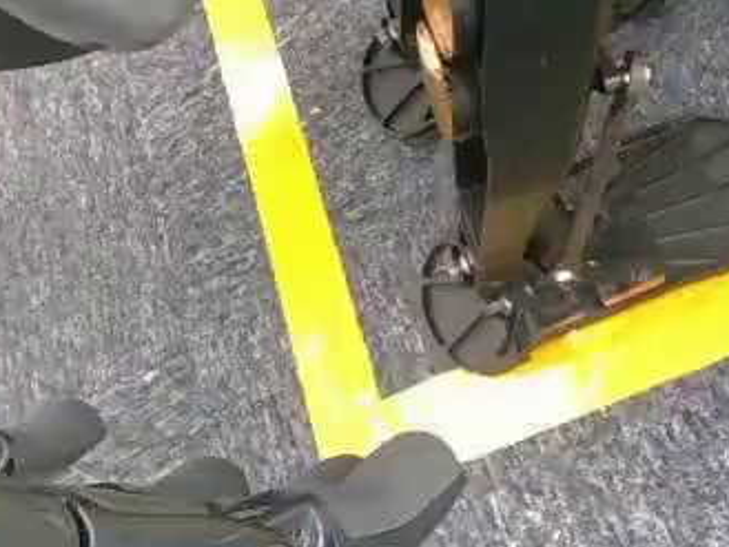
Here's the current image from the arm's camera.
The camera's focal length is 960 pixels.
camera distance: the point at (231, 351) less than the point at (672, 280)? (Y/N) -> N
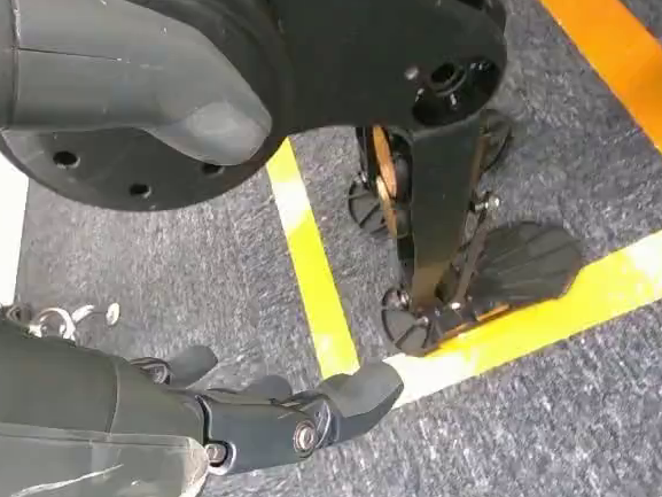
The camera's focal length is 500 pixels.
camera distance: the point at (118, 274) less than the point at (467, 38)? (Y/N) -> N
